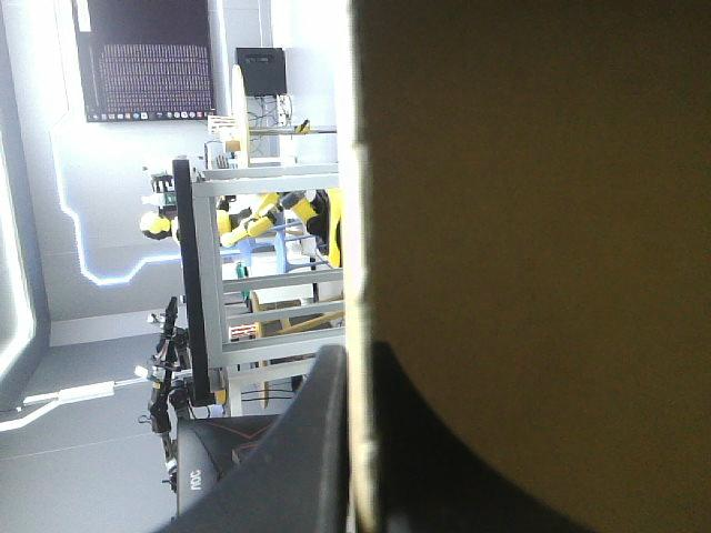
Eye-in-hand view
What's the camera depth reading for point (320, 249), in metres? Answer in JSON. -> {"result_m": 3.32}
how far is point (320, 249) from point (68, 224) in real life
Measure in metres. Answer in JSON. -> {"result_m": 2.51}
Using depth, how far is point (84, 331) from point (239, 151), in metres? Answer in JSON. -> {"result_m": 2.07}
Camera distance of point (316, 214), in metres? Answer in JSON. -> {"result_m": 3.25}
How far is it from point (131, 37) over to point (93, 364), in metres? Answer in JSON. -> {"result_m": 2.66}
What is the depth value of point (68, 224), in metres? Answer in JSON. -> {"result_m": 4.60}
